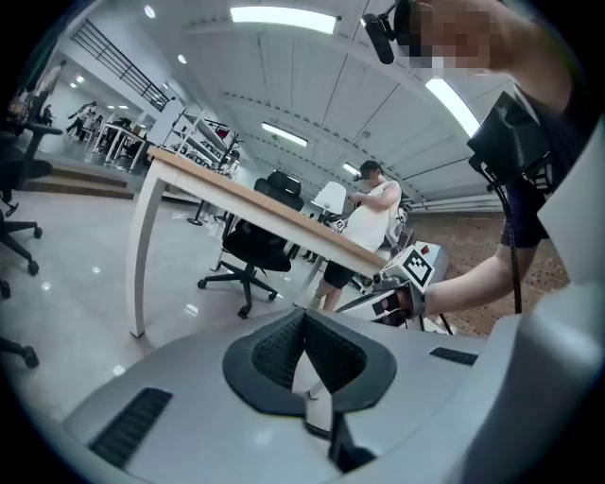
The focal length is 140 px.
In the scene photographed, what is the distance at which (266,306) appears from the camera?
114.4 centimetres

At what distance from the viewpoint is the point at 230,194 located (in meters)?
0.32

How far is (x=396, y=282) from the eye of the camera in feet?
0.67

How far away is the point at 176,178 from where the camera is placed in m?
0.29

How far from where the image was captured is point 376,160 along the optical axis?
2793 mm

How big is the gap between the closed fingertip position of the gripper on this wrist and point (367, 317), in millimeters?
129

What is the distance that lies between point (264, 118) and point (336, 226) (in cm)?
356.8

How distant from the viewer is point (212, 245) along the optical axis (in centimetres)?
175.5

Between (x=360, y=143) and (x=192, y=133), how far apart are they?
11.145 feet

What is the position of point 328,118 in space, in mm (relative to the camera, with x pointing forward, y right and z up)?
(2252, 508, 2361)

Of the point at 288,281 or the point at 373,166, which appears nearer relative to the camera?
the point at 373,166

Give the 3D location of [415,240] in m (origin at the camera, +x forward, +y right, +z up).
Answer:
(2.974, 2.773, -0.005)

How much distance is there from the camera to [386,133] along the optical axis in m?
1.95

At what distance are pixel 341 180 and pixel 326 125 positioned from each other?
2.22 metres

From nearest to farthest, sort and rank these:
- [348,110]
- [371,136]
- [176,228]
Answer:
[176,228], [348,110], [371,136]

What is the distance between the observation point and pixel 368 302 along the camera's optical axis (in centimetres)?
19.2

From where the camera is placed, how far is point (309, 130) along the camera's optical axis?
260.9 centimetres

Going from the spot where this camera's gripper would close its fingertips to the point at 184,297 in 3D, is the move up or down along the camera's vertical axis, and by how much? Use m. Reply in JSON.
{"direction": "down", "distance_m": 0.321}

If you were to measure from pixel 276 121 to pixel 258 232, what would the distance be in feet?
10.05

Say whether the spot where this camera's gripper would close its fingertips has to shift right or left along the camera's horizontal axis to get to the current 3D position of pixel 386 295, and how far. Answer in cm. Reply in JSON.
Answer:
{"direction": "right", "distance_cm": 12.2}

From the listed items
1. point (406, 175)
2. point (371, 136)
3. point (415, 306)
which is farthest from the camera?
point (406, 175)

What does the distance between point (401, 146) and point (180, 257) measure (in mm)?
3614

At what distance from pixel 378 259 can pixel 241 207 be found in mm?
408

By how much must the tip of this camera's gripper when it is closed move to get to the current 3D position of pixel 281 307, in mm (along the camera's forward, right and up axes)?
(1132, -202, -570)

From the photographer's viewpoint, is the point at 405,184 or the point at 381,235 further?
the point at 405,184

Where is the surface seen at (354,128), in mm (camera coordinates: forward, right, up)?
(2209, 978, 2128)

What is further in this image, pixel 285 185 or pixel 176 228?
pixel 176 228
